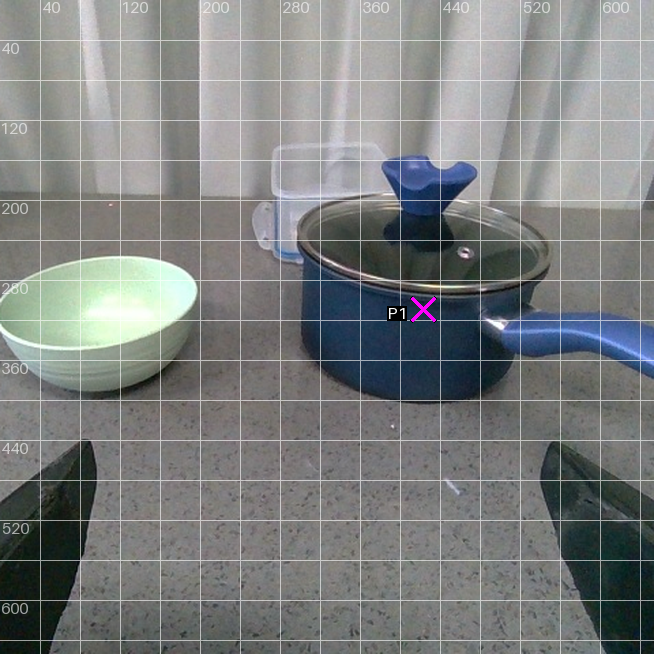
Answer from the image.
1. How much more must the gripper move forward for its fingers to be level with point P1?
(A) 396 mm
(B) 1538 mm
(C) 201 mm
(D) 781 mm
C
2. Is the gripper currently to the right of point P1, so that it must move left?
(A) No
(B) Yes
A
